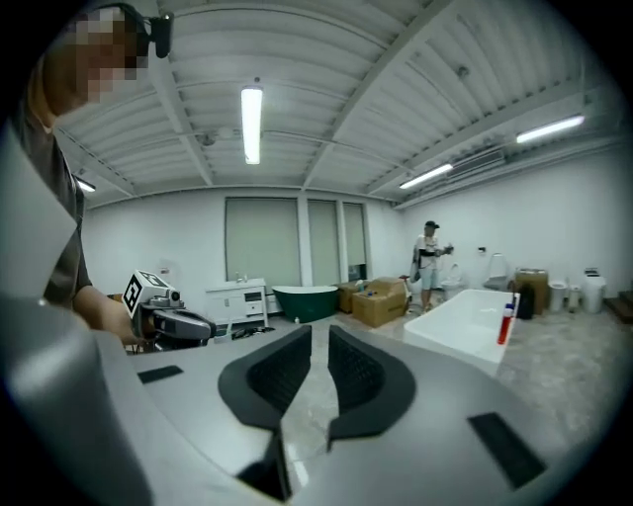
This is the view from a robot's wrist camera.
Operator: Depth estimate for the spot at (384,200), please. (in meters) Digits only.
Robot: 4.17
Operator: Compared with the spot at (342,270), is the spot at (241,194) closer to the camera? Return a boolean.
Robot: True
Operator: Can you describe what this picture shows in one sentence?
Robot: A fisheye view past a gripper's black fingers shows a white-walled room with bathtubs, cardboard boxes and two people, one close by on the left and one in the background.
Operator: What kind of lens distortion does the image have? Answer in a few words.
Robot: Strong fisheye, with dark corners
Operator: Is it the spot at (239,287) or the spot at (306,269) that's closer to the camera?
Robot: spot at (239,287)
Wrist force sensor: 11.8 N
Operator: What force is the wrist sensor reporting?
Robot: The wrist sensor reports a force of 11.8 N.
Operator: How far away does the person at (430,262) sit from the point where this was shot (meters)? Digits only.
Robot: 2.34
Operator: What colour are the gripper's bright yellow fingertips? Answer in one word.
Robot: Black
